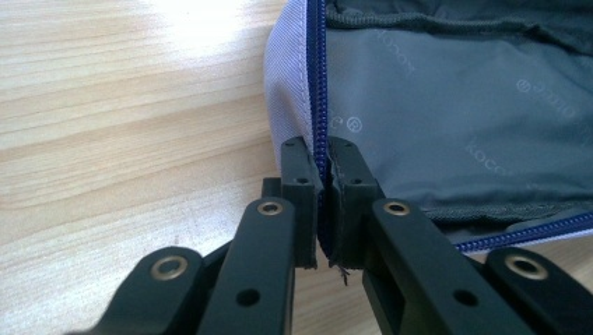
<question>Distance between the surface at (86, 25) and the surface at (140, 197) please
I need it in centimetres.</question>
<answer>The distance is about 13.0 centimetres.</answer>
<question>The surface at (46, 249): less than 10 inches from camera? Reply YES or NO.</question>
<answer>YES</answer>
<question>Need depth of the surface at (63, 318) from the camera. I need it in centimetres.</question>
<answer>About 12.6 centimetres.</answer>
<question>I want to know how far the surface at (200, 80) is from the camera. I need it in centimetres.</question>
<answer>19.6 centimetres from the camera.</answer>
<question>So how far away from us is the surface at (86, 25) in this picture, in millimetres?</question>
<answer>The camera is 197 millimetres from the surface at (86, 25).</answer>
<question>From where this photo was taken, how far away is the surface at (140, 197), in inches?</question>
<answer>Looks like 6.1 inches.</answer>
